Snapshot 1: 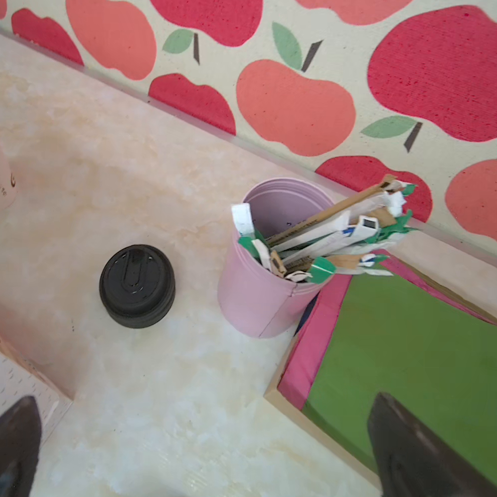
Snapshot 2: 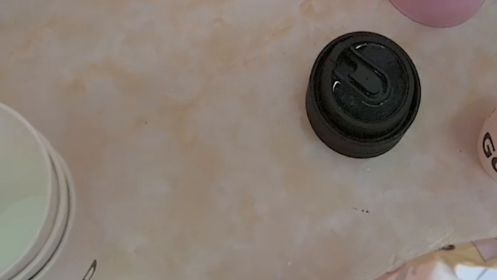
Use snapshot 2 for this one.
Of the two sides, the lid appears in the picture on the right.
